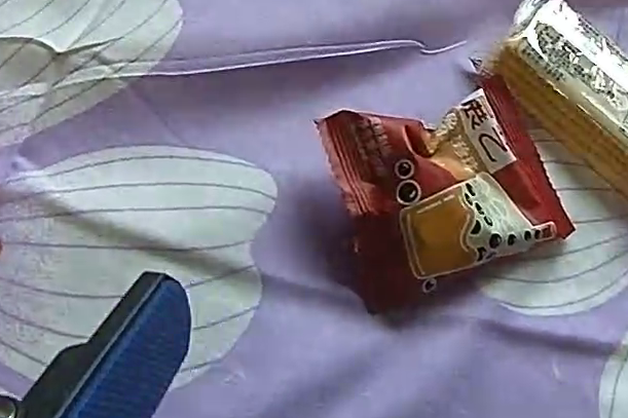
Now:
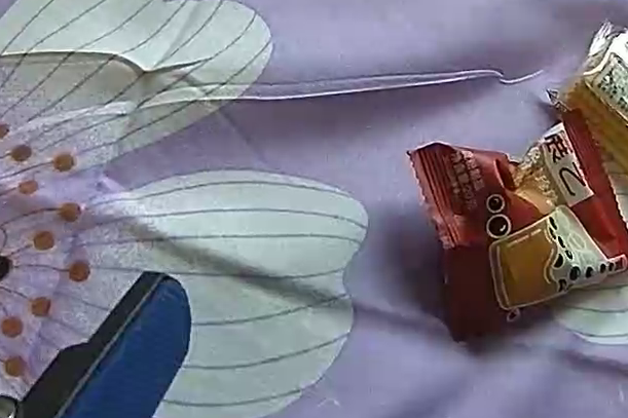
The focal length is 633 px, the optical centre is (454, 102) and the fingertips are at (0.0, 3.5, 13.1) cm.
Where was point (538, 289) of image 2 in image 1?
[455, 257]
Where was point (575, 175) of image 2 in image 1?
[495, 140]
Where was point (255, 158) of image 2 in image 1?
[164, 133]
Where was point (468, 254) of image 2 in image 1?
[377, 221]
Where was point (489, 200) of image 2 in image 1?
[398, 166]
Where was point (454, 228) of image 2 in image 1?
[363, 196]
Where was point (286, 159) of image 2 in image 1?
[195, 133]
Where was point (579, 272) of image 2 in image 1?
[499, 240]
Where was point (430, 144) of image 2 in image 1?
[337, 112]
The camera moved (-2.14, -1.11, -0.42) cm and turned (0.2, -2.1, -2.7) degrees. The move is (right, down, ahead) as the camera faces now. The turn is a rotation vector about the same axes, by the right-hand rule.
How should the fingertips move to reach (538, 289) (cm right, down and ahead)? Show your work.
Match in image 1: (455, 257)
Lens distortion: small
Corrected for the turn = (455, 257) rotated by (-0.2, 2.1, 2.7) degrees = (471, 260)
Disparity in x = 471 - 538 = -67 px
Pixels from centre = 471 - 454 = 17 px
Depth = (focal length * move right - pixels from centre * move ahead) / disparity = (633 * (-2.14) - 17 * (-0.42)) / (-67) = (-1354.62 - (-7.14)) / (-67) = -1347.48 / (-67) = 20.1 cm
Right of the camera: about 2.8 cm
Down from the camera: about 6.1 cm
From the fingertips = (right, down, depth) - fingertips = (2.8, 6.1, 20.1) - (0.0, 3.5, 13.1) = (2.8, 2.6, 7.0) cm
Between the fingers? no
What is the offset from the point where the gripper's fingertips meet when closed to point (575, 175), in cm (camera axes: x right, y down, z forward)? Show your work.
Match in image 1: (495, 140)
Lens distortion: small
Corrected for the turn = (495, 140) rotated by (-0.2, 2.1, 2.7) degrees = (516, 145)
Disparity in x = 516 - 575 = -59 px
Pixels from centre = 516 - 454 = 62 px
Depth = (focal length * move right - pixels from centre * move ahead) / disparity = (633 * (-2.14) - 62 * (-0.42)) / (-59) = (-1354.62 - (-26.04)) / (-59) = -1328.58 / (-59) = 22.5 cm
Right of the camera = (x - centre x) * depth / focal length = (575 - 454) * 22.5 / 633 = 4.3 cm
Down from the camera = (y - centre y) * depth / focal length = (175 - 102) * 22.5 / 633 = 2.6 cm
From the fingertips = (right, down, depth) - fingertips = (4.3, 2.6, 22.5) - (0.0, 3.5, 13.1) = (4.3, -0.9, 9.4) cm
Between the fingers? no
